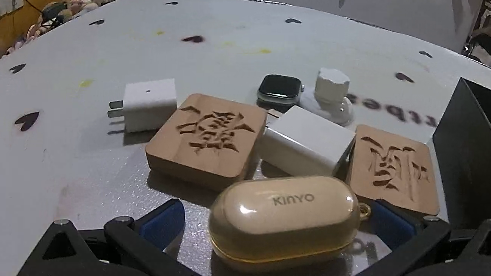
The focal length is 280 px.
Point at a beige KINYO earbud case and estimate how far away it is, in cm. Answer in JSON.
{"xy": [284, 219], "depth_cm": 11.7}
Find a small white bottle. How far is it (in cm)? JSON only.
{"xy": [333, 94], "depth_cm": 23.5}
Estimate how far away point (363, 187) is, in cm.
16.1
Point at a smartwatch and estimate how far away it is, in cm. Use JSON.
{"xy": [280, 89], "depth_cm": 25.2}
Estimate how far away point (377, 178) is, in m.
0.168
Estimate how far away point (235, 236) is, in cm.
11.2
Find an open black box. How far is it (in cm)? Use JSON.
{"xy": [464, 147], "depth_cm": 17.7}
